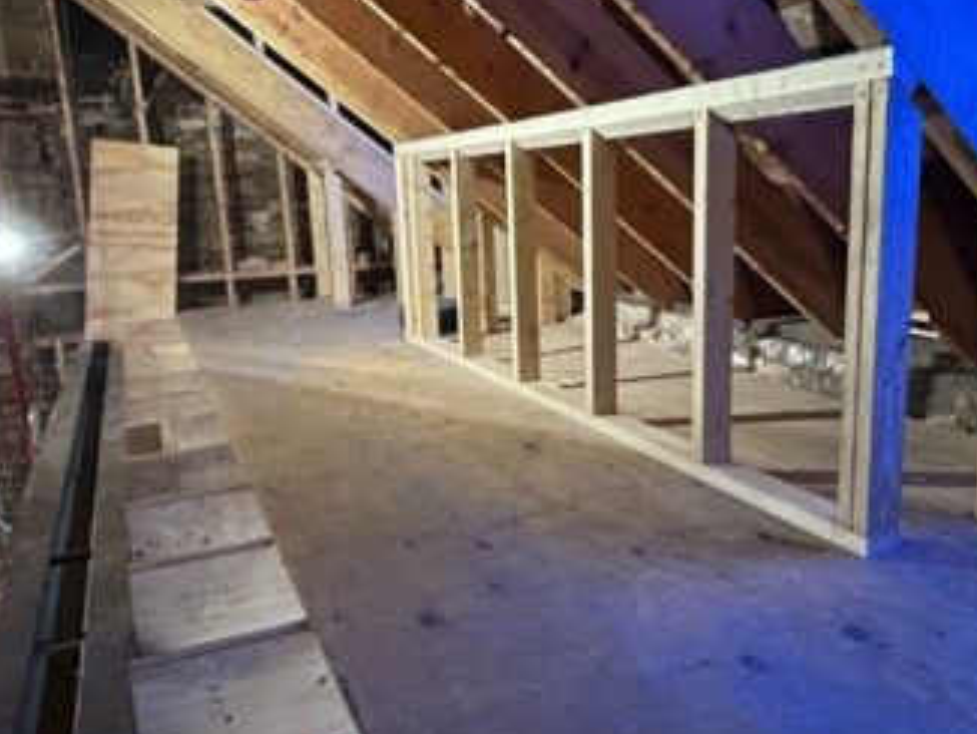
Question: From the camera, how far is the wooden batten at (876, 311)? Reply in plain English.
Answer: The camera is separated from the wooden batten at (876, 311) by 8 feet.

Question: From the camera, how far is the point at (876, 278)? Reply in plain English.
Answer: The camera is separated from the point at (876, 278) by 8 feet.

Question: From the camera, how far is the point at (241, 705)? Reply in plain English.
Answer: The camera is separated from the point at (241, 705) by 7 feet.

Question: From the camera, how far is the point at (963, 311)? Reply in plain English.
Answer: The camera is separated from the point at (963, 311) by 11 feet.

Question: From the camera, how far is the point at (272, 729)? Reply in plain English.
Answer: The camera is separated from the point at (272, 729) by 7 feet.

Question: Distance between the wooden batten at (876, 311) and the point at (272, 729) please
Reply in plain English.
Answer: From the wooden batten at (876, 311) to the point at (272, 729) it is 6 feet.

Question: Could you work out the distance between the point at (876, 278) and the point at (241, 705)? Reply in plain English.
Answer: The real-world distance between the point at (876, 278) and the point at (241, 705) is approximately 6 feet.

